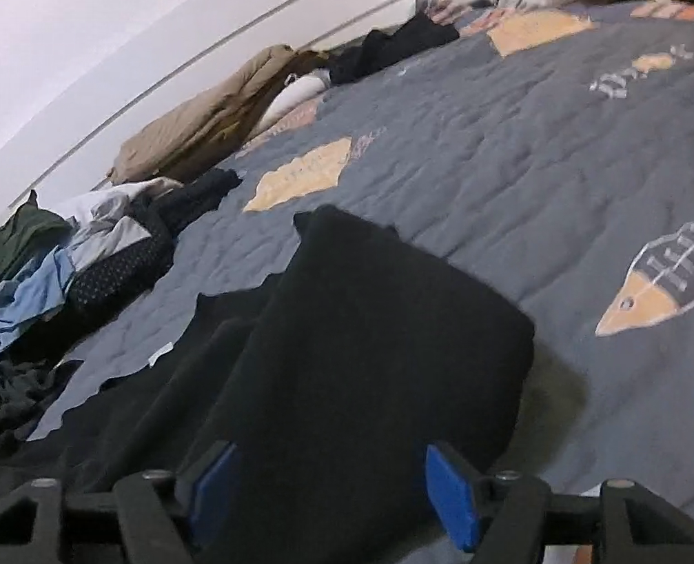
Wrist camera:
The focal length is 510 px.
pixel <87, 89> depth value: 154 centimeters
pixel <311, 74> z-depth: 142 centimeters
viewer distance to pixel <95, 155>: 161 centimeters
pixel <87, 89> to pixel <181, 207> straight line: 95 centimeters
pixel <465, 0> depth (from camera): 166 centimeters
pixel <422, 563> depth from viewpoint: 20 centimeters
